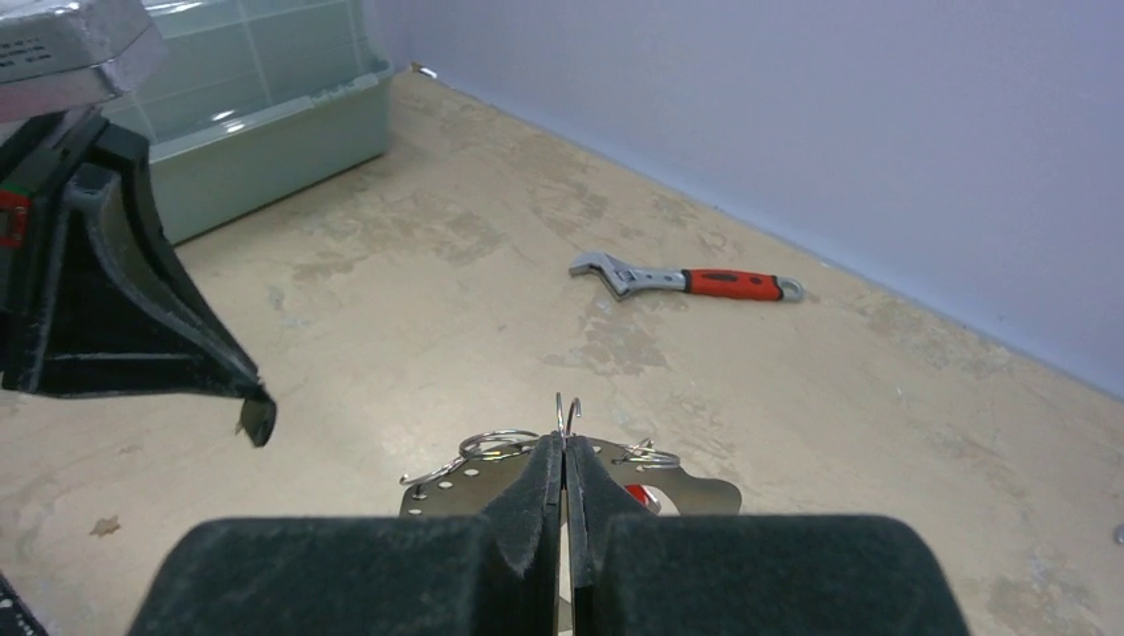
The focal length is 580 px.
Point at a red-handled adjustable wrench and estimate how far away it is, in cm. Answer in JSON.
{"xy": [728, 284], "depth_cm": 61.2}
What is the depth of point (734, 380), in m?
0.54
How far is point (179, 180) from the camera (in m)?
0.53
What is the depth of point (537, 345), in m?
0.54
